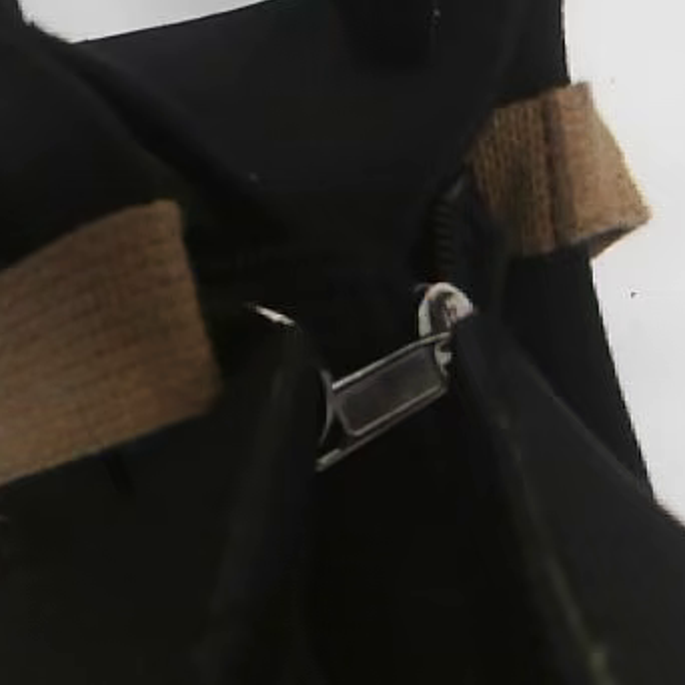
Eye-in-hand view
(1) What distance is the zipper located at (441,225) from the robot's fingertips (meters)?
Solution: around 0.035 m
